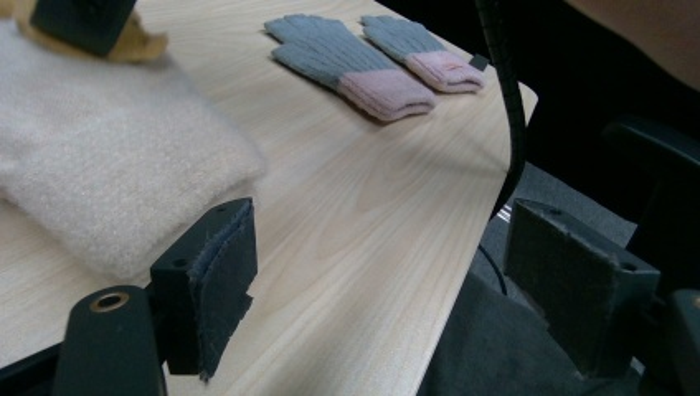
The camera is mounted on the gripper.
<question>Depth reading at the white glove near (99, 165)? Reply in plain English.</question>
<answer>The white glove near (99, 165) lies at roughly 13.5 cm from the camera.</answer>
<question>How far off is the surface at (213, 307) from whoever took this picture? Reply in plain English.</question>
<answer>The surface at (213, 307) appears at a camera distance of 7.2 cm.</answer>
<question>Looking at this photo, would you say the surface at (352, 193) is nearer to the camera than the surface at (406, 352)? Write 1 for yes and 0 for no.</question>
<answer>0</answer>
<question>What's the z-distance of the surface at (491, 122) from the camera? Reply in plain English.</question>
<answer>The z-distance from the camera to the surface at (491, 122) is 34.0 cm.</answer>
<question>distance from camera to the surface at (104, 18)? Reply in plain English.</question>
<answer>The distance between the lens and the surface at (104, 18) is 12.8 cm.</answer>
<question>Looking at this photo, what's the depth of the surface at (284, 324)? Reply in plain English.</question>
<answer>The surface at (284, 324) lies at roughly 14.8 cm from the camera.</answer>
